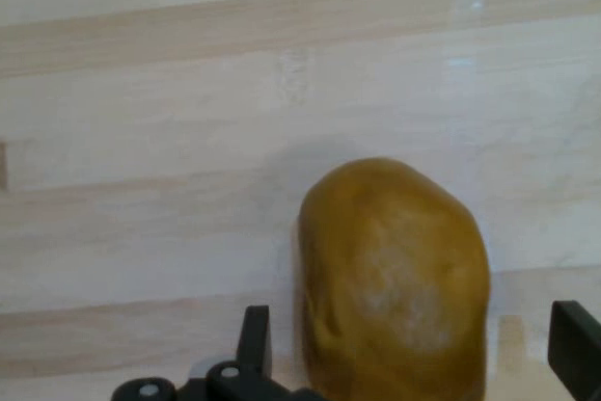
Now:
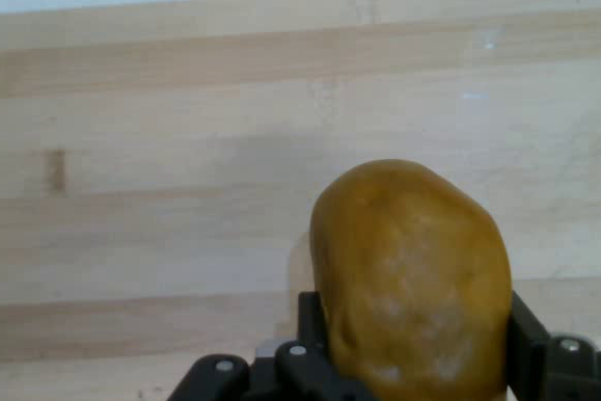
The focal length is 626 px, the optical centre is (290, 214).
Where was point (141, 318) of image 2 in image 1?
[95, 328]
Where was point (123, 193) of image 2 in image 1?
[70, 189]
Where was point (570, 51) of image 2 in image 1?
[569, 7]
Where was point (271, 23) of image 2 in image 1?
out of view
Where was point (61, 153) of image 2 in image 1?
[3, 145]
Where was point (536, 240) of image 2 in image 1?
[536, 224]
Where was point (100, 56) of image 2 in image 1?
[40, 35]
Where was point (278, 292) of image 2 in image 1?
[248, 293]
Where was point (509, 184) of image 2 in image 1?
[504, 161]
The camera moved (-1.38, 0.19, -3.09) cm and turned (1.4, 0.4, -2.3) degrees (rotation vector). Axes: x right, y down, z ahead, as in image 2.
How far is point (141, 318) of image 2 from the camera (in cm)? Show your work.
Match in image 1: (95, 328)
Lens distortion: small
With the camera's turn undone = (95, 328) rotated by (-1.4, -0.4, 2.3) degrees = (85, 336)
Shift in x = 85 - 141 = -56 px
Pixels from centre = 85 - 290 = -205 px
Depth = (focal length × move right - pixels from centre × move ahead) / shift = (626 × (-1.38) - (-205) × (-3.09)) / (-56) = (-863.88 - 633.45) / (-56) = -1497.33 / (-56) = 26.7 cm
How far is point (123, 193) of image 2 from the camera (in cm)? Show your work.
Match in image 1: (70, 189)
Lens distortion: small
With the camera's turn undone = (70, 189) rotated by (-1.4, -0.4, 2.3) degrees = (66, 195)
Shift in x = 66 - 123 = -57 px
Pixels from centre = 66 - 290 = -224 px
Depth = (focal length × move right - pixels from centre × move ahead) / shift = (626 × (-1.38) - (-224) × (-3.09)) / (-57) = (-863.88 - 692.16) / (-57) = -1556.04 / (-57) = 27.3 cm
